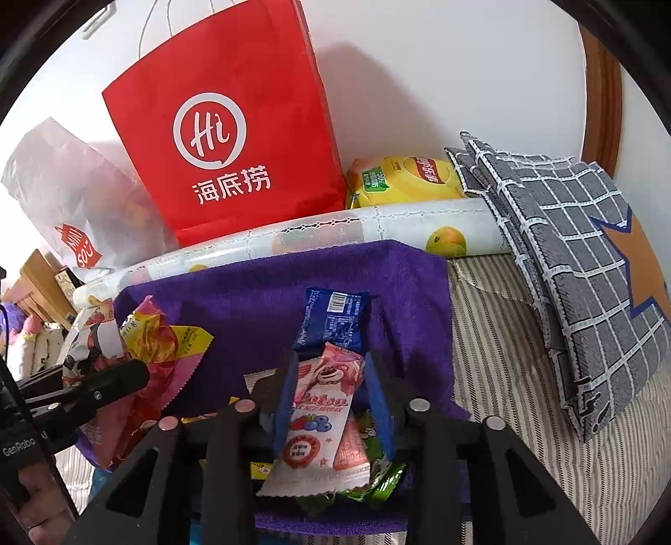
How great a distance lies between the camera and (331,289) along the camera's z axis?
0.220m

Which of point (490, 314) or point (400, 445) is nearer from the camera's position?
point (400, 445)

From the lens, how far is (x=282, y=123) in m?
0.190

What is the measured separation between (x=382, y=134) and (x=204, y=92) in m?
0.237

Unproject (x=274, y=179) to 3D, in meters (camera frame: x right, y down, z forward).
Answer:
(-0.056, -0.110, 0.234)

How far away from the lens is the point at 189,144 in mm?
201

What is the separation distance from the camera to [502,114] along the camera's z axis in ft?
0.813

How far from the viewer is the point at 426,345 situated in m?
0.149

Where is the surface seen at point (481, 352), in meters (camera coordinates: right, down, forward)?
(0.116, 0.047, 0.172)

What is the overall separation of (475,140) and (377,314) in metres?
0.200

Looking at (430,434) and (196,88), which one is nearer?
(430,434)

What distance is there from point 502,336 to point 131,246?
44.0 centimetres

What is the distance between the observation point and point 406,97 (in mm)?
260

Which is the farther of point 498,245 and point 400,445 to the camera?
point 498,245

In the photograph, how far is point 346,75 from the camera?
243 mm

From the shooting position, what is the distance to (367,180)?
0.888ft

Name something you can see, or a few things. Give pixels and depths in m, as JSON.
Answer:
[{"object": "blue packet", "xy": [334, 319], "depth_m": 0.192}, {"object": "pink bear-print snack packet", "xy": [319, 415], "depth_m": 0.095}, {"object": "yellow chip bag", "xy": [403, 180], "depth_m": 0.266}]

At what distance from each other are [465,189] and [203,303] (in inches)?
12.61
